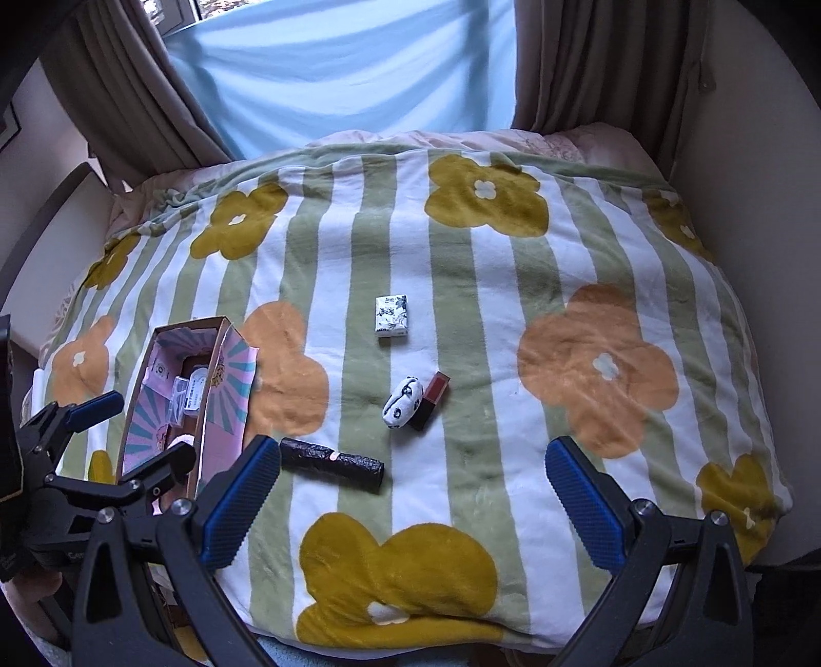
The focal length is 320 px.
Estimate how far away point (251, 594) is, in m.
0.289
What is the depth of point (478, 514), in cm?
33.3
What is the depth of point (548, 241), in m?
0.485
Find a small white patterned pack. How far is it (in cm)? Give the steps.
Position in the image: (393, 316)
Endpoints: (375, 317), (407, 315)
Apparent size = sqrt((407 - 375)^2 + (317 - 315)^2) = 32 px
Actual size ≈ 4.9 cm
Depth = focal length * actual size / apparent size = 320 * 4.9 / 32 = 49.0 cm
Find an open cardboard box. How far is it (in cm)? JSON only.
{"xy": [205, 389], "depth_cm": 34.3}
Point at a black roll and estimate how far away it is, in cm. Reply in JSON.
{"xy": [332, 464], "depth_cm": 37.8}
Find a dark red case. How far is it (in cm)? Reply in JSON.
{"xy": [433, 392], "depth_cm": 42.0}
